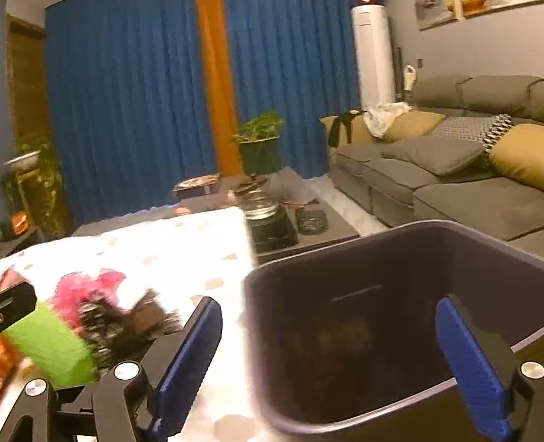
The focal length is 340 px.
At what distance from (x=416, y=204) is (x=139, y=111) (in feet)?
8.836

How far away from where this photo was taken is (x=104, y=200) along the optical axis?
10.434 feet

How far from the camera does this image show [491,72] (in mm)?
1799

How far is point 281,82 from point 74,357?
10.553ft

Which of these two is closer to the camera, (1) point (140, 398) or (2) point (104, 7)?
(1) point (140, 398)

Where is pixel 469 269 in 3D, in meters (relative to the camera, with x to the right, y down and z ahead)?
(0.184, 0.047, 0.279)

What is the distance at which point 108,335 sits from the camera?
0.278m

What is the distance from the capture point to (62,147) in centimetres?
296.1

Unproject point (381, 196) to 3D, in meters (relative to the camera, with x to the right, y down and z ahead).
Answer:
(0.611, -0.139, 1.847)

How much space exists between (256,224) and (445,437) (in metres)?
0.910

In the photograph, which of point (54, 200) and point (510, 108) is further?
point (54, 200)

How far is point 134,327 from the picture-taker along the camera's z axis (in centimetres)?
23.7

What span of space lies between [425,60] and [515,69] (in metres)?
1.118

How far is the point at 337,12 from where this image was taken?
9.658 feet

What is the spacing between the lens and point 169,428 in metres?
0.069

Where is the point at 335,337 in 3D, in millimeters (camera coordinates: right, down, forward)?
(66, 128, 353)

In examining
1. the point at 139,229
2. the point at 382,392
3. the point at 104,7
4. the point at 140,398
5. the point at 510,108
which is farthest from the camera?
the point at 104,7

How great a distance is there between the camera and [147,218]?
2.987 metres

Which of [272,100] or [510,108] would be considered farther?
[272,100]

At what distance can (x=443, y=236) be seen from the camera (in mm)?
319

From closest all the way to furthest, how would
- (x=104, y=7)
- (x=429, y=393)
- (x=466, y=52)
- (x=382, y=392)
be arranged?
(x=429, y=393)
(x=382, y=392)
(x=466, y=52)
(x=104, y=7)

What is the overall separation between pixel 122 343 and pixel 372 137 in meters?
2.649

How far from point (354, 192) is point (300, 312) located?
2.075m
